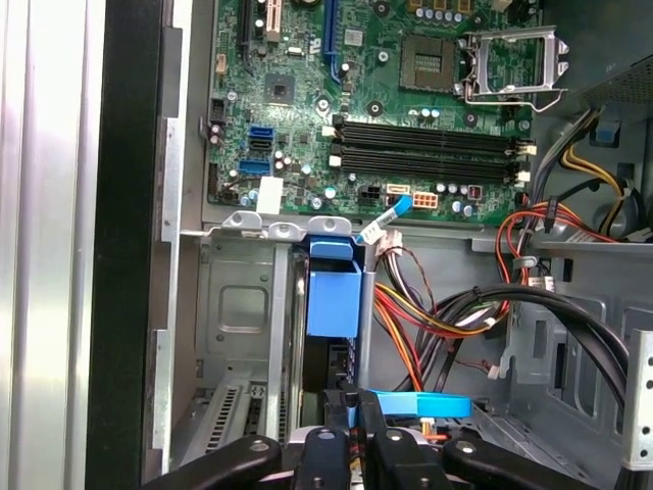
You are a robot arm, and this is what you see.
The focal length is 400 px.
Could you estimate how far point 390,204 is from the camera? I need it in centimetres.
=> roughly 29.7 centimetres
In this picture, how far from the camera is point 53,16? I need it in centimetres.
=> roughly 29.3 centimetres
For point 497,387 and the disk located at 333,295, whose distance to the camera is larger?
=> point 497,387
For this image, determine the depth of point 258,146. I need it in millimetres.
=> roughly 290 millimetres
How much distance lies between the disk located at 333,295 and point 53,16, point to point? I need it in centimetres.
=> roughly 30.7 centimetres
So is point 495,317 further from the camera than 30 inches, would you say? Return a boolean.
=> false
